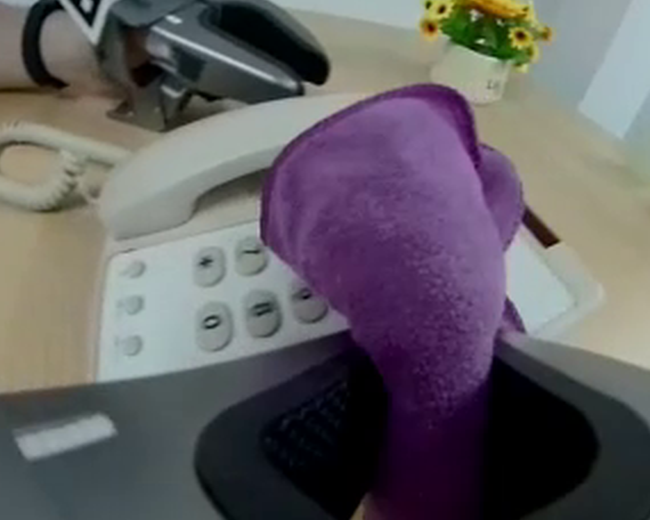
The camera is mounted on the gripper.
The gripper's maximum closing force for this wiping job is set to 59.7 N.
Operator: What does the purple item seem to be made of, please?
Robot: Soft, fuzzy fabric
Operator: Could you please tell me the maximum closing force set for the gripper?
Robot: The maximum closing force is set to 59.7 N.
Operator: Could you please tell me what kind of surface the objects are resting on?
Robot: They are resting on a light wood-coloured tabletop.
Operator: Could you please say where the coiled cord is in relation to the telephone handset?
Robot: The coiled cord is next to the left end of the handset.
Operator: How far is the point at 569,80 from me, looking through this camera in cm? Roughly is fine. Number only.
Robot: 80
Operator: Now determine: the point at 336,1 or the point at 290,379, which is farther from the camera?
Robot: point at 336,1
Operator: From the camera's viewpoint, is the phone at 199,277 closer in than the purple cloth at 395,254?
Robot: No.
